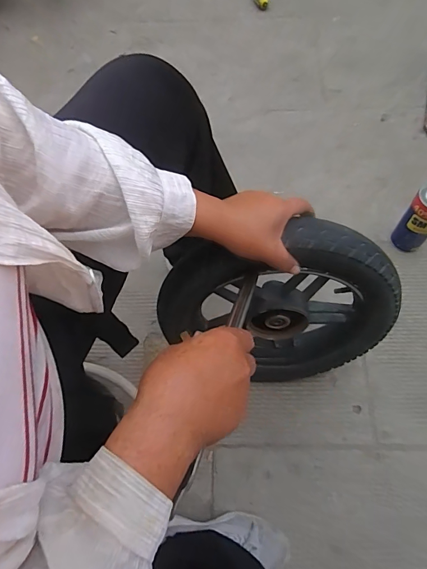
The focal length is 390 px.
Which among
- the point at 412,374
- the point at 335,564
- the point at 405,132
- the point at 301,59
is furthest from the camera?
the point at 301,59

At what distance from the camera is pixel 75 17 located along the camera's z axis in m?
1.20

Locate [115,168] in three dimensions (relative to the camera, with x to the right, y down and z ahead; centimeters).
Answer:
(-8.3, -9.9, 32.9)

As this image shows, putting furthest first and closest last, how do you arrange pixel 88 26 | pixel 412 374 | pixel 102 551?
pixel 88 26, pixel 412 374, pixel 102 551

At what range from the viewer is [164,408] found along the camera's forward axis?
0.870 feet

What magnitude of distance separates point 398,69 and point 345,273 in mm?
887

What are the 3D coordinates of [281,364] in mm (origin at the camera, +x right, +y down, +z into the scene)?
(120, 137, 682)

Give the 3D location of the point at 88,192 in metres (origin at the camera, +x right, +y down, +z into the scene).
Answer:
(-0.103, -0.077, 0.324)

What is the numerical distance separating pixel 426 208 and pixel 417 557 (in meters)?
0.56

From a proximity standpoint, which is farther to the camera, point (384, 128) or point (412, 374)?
point (384, 128)

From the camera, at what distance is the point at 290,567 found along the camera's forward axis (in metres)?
0.60

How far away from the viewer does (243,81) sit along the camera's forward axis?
1.05 meters

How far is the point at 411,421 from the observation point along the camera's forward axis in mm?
674

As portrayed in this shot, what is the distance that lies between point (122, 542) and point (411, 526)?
0.58 m

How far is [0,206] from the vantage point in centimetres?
22.6

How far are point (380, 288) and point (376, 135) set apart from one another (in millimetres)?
613

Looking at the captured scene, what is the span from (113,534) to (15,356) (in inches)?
4.40

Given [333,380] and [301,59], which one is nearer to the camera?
[333,380]

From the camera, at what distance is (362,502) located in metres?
0.64

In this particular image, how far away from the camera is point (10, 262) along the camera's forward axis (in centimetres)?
22.4

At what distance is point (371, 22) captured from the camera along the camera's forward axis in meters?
1.12

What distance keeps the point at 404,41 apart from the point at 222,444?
1.21 meters

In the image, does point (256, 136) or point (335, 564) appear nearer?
point (335, 564)
